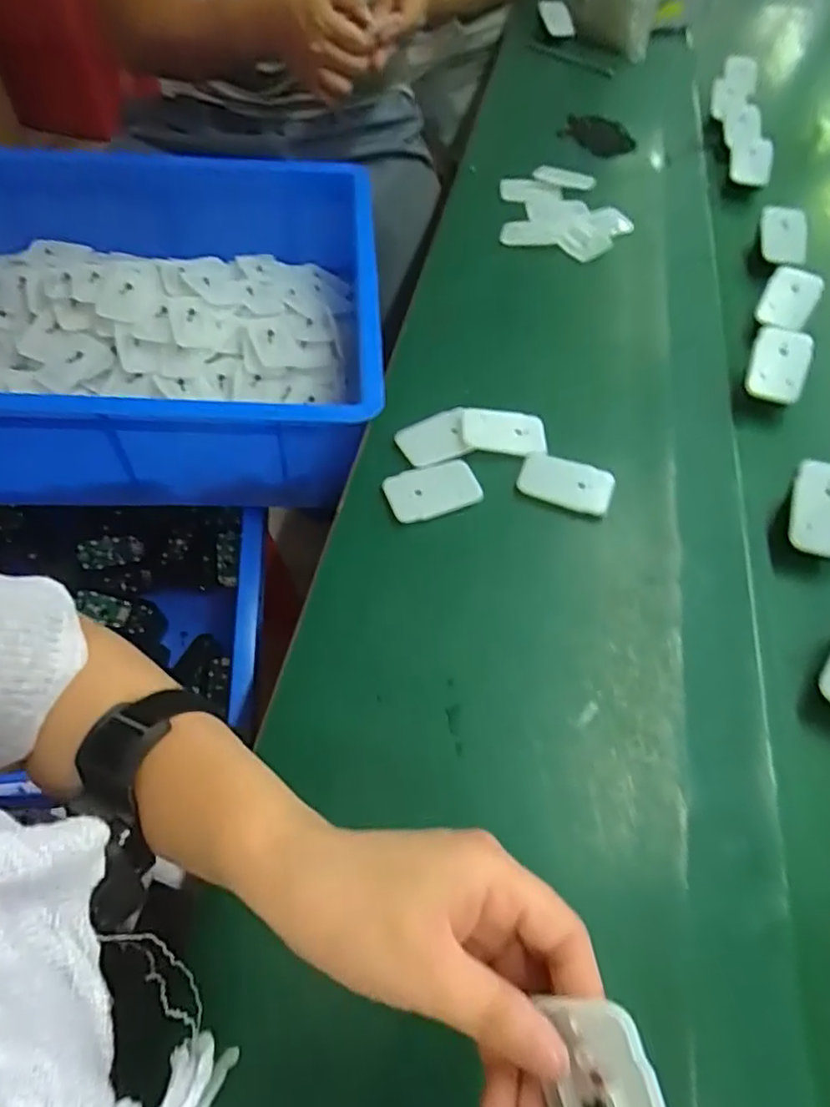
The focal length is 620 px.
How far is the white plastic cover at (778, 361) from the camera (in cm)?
51.6
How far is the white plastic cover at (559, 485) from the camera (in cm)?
47.8
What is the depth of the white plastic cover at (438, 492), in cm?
47.6
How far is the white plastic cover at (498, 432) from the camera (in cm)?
50.3
